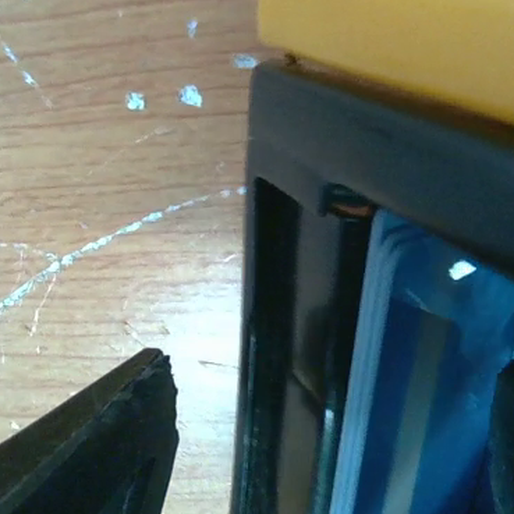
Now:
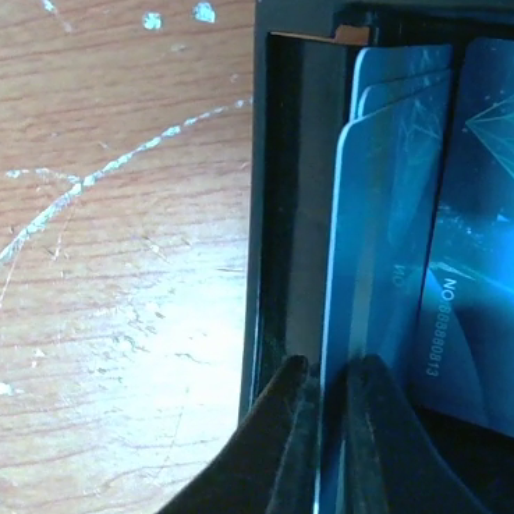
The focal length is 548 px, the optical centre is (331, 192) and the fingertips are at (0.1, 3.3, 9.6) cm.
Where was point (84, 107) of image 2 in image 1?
[63, 185]
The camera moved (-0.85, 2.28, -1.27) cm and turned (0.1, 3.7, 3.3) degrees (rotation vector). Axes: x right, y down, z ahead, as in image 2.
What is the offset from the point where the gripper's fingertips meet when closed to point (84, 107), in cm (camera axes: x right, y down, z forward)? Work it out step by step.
Same point in image 1: (63, 185)
Lens distortion: small
With the camera's turn undone = (63, 185) rotated by (-0.1, -3.7, -3.3) degrees = (18, 203)
Disparity in y = 203 - 107 = 96 px
Pixels from centre = 203 - 192 = 11 px
Depth = (focal length · move down - pixels from centre · move ahead) / disparity = (548 · 2.28 - 11 · (-1.27)) / 96 = (1249.44 - (-13.97)) / 96 = 1263.41 / 96 = 13.2 cm
Right of the camera = (x - centre x) · depth / focal length = (84 - 331) · 13.2 / 548 = -5.9 cm
Down from the camera = (y - centre y) · depth / focal length = (107 - 192) · 13.2 / 548 = -2.0 cm
From the fingertips = (right, down, depth) - fingertips = (-5.9, -2.0, 13.2) - (0.1, 3.3, 9.6) = (-6.0, -5.3, 3.6) cm
Is that point where the fingertips would close? no
